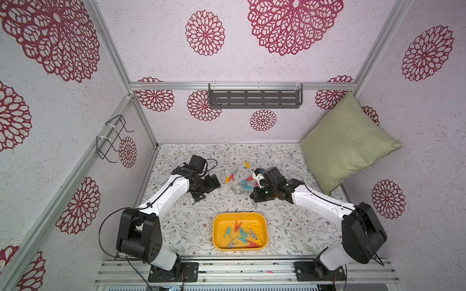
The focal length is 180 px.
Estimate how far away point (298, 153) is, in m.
1.193
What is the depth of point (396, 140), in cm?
73.9
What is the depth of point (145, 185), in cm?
105.8
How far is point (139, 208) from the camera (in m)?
0.465
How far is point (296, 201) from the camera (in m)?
0.608
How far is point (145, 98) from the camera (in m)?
1.015
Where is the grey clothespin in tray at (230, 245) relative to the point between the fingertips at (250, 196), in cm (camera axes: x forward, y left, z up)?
-5.3, 9.7, -21.2
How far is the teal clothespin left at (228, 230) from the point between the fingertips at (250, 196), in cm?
19.3
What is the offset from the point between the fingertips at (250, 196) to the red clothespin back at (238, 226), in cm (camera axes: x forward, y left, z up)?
0.6, 6.0, -14.5
